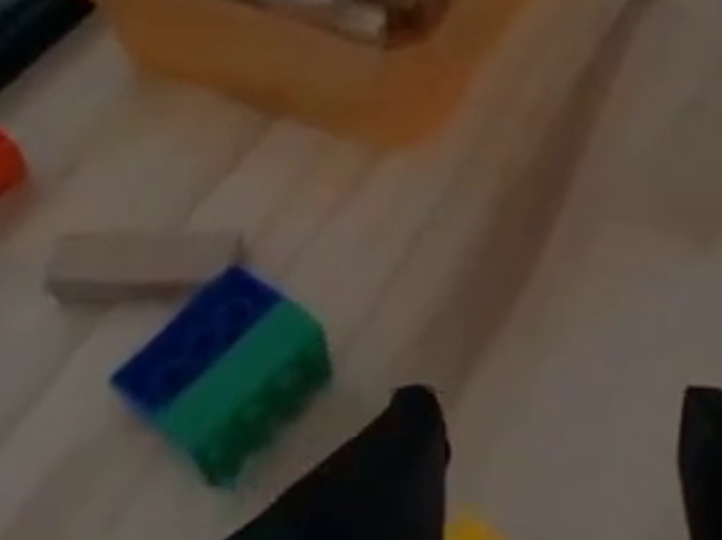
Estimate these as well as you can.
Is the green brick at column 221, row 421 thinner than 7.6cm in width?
yes
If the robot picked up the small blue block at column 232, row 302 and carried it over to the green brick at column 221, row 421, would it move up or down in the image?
down
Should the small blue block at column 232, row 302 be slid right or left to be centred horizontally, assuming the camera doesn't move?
right
